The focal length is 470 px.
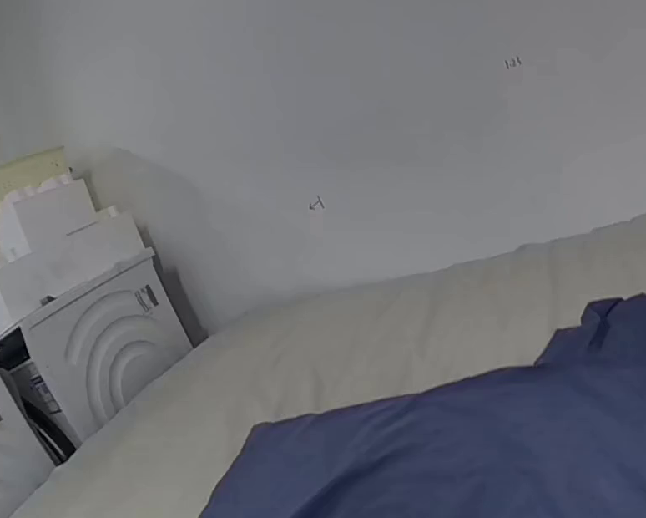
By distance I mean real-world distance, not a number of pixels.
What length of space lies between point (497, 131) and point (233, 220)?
2.825 ft

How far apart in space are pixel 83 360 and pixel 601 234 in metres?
1.38

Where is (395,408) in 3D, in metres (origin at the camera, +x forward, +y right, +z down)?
(0.577, 0.087, 0.189)

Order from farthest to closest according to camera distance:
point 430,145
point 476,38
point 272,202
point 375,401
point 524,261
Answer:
point 272,202 → point 430,145 → point 476,38 → point 524,261 → point 375,401

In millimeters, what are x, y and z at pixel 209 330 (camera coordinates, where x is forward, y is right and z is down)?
(1760, -430, 247)

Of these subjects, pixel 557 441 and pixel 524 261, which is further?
pixel 524 261

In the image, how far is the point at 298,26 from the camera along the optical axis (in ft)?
4.24

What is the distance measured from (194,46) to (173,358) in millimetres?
987

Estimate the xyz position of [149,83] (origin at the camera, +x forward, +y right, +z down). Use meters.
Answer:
(1.564, -0.623, -0.601)

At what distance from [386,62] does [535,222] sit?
0.58 m

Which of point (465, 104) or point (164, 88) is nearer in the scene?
point (465, 104)

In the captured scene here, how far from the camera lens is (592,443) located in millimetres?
362

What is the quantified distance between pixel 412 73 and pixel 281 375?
2.701 feet

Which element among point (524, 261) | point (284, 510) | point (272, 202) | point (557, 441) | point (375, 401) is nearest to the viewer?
point (557, 441)

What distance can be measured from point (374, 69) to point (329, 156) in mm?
272

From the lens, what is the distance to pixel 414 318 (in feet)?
2.90

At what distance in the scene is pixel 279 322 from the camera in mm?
1274

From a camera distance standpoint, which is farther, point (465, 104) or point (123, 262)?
point (123, 262)

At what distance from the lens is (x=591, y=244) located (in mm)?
912

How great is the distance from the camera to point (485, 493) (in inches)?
14.67

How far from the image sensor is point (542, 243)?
41.25 inches

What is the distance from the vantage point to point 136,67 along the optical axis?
157.1 cm

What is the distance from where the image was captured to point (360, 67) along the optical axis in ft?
4.10
